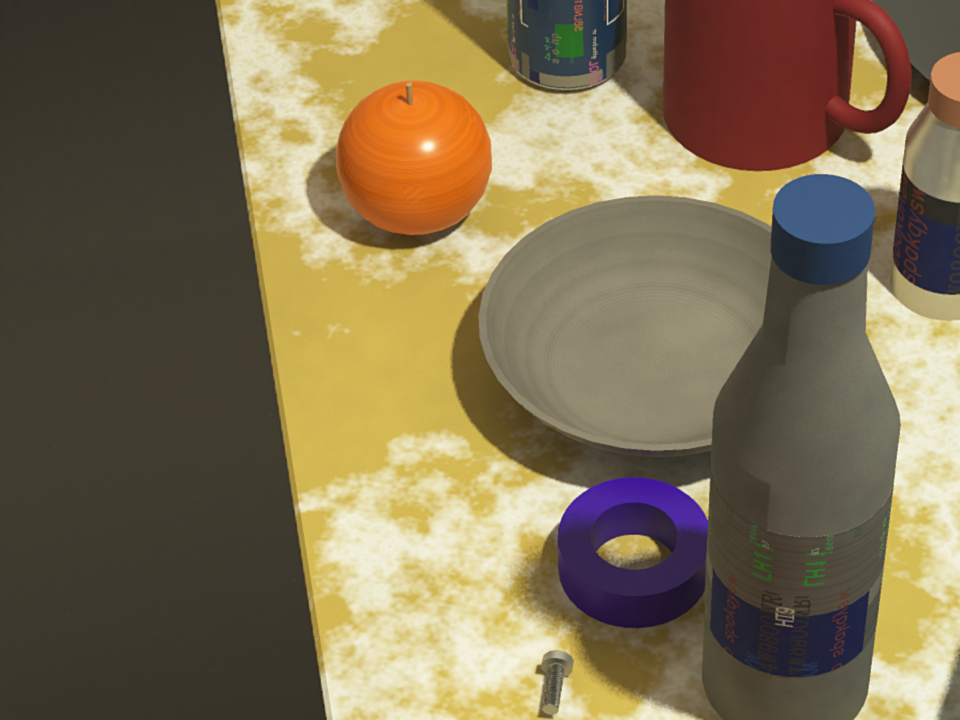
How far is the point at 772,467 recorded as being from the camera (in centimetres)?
81.6

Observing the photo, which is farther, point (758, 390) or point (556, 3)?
point (556, 3)

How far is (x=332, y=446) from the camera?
1021 mm

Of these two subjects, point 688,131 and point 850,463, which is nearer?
point 850,463

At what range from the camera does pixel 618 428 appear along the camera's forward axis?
3.334 ft

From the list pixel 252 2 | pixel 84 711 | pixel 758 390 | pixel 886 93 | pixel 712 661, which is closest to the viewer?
pixel 758 390

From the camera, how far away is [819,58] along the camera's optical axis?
42.62 inches

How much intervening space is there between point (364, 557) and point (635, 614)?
107 mm

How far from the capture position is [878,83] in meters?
1.16

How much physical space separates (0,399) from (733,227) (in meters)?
1.13

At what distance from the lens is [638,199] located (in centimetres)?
106.3

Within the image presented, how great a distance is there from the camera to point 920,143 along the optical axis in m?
1.00

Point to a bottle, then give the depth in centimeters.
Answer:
[801,476], 81.5 centimeters

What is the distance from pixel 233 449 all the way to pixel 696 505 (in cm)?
109.3

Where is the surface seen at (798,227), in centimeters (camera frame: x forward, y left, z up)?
(76.4, -9.3, 3.9)

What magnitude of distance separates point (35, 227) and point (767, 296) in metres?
1.49

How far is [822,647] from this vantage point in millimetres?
877

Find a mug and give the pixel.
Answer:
(773,78)

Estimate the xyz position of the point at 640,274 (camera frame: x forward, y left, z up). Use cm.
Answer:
(106.6, -6.6, 3.5)
